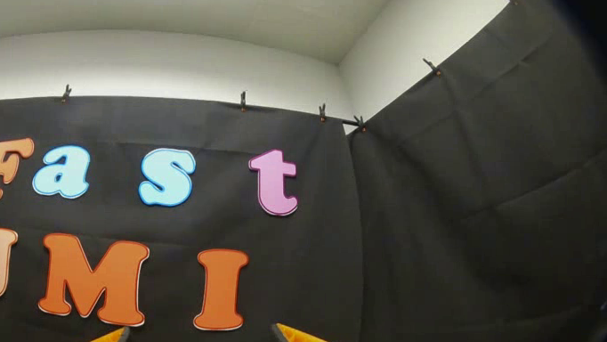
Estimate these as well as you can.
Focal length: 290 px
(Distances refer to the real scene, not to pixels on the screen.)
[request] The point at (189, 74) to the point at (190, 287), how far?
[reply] roughly 1.61 m
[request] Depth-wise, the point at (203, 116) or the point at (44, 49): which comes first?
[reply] the point at (203, 116)
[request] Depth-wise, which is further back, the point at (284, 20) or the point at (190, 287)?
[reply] the point at (284, 20)
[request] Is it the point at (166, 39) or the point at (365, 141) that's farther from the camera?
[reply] the point at (166, 39)
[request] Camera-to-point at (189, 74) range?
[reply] roughly 1.75 m
